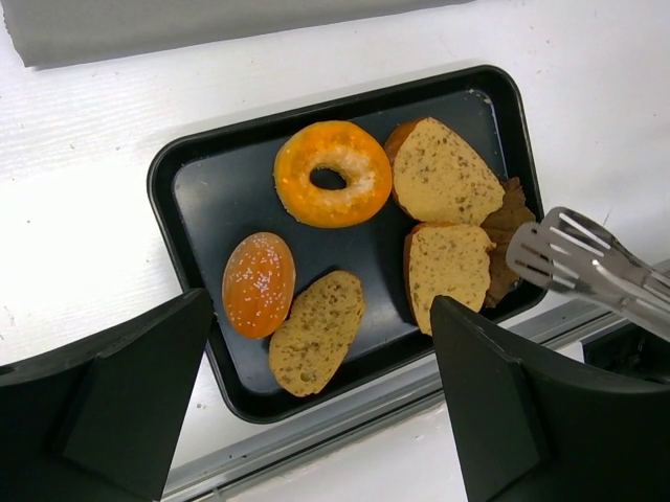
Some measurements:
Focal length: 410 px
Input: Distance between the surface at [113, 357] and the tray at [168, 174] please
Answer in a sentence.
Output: The vector from the surface at [113, 357] to the tray at [168, 174] has a length of 25.2 cm.
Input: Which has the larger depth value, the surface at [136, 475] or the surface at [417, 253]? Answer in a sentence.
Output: Measured from the camera, the farther of the surface at [136, 475] and the surface at [417, 253] is the surface at [417, 253].
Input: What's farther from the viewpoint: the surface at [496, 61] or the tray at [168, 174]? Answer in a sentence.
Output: Between the surface at [496, 61] and the tray at [168, 174], the one lying at greater depth is the surface at [496, 61].
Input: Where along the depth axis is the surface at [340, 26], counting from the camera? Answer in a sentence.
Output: The range from the camera to the surface at [340, 26] is 34.7 cm.
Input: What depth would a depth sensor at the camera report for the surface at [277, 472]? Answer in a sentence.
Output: The range from the camera to the surface at [277, 472] is 37.1 cm.
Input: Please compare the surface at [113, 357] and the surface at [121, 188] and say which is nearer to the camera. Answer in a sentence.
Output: Measured from the camera, the closer of the surface at [113, 357] and the surface at [121, 188] is the surface at [113, 357].
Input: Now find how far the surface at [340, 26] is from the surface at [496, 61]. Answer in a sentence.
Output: The surface at [496, 61] and the surface at [340, 26] sit about 16.1 cm from each other.
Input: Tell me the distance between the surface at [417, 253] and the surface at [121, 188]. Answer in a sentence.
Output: The distance of the surface at [417, 253] from the surface at [121, 188] is about 24.0 cm.
